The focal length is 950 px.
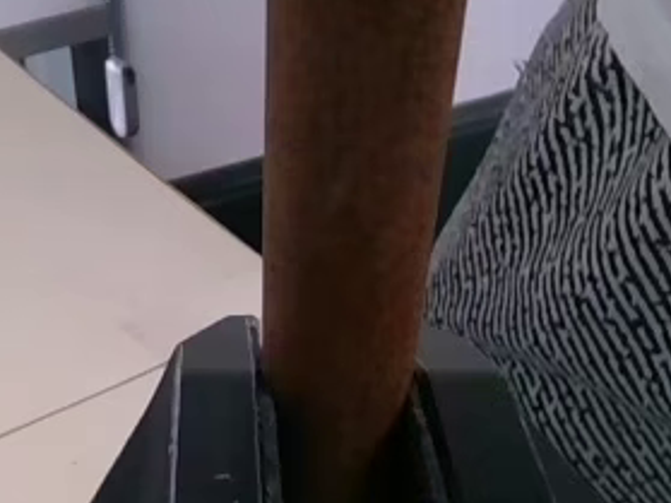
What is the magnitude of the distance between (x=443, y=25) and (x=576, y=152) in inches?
14.66

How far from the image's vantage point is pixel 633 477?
438mm

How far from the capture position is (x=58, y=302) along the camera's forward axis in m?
0.35

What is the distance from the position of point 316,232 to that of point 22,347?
281mm

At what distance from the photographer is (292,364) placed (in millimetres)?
72

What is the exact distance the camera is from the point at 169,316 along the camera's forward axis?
13.61 inches

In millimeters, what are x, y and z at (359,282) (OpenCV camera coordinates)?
(2, 2, 68)

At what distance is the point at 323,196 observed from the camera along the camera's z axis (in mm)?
66

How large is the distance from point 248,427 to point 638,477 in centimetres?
40.0

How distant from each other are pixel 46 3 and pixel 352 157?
2.962 ft

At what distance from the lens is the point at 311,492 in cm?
7.6

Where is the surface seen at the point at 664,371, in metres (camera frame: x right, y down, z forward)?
(0.130, 0.049, 0.406)

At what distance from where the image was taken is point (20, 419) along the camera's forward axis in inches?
11.60

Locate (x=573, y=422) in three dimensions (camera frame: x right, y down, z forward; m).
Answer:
(0.105, 0.077, 0.447)

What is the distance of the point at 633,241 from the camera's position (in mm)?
398

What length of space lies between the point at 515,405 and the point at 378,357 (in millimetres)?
13

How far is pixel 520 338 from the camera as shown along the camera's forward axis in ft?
1.50
